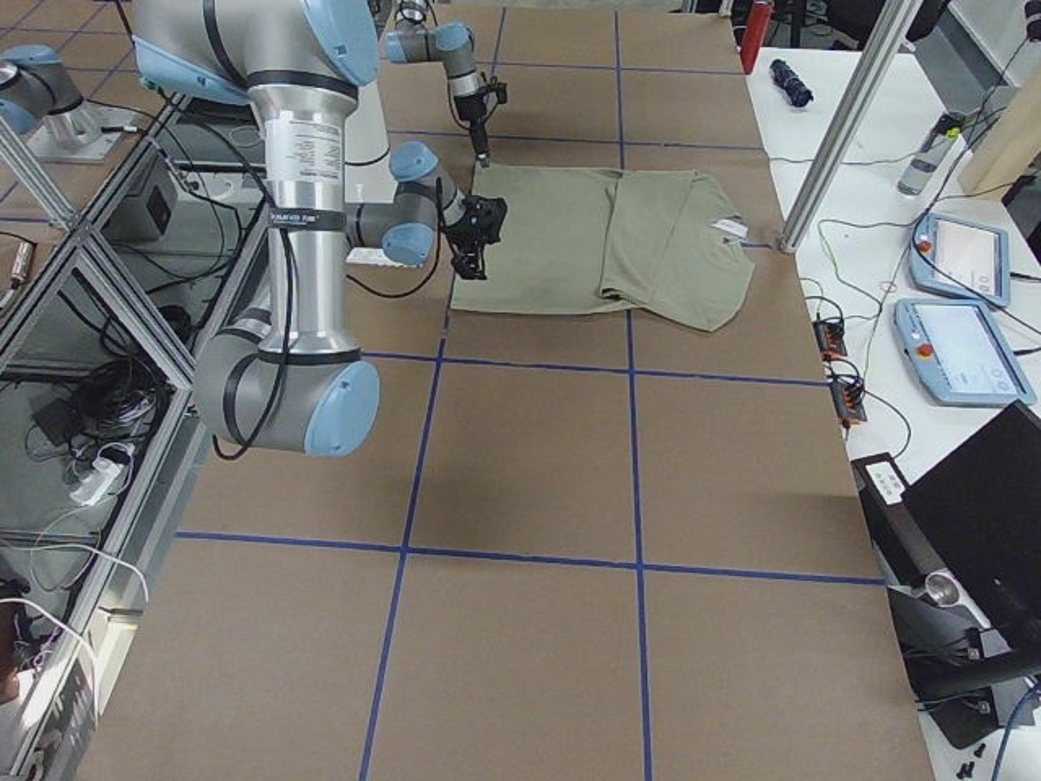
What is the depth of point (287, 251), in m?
0.660
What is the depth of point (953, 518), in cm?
92.1
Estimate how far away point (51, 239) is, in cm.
149.2
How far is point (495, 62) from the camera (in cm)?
195.2
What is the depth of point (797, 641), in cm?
93.7
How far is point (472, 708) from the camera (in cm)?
88.6
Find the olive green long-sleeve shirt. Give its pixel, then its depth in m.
(670, 243), 1.453 m
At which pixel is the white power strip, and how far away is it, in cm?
(103, 472), 184.3 cm
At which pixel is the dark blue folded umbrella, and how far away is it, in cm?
(797, 91), 197.4 cm
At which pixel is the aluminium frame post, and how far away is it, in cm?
(888, 28), 101.9 cm
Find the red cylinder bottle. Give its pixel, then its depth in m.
(757, 25), 1.971 m
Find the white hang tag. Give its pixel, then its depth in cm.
(724, 223), 148.7 cm
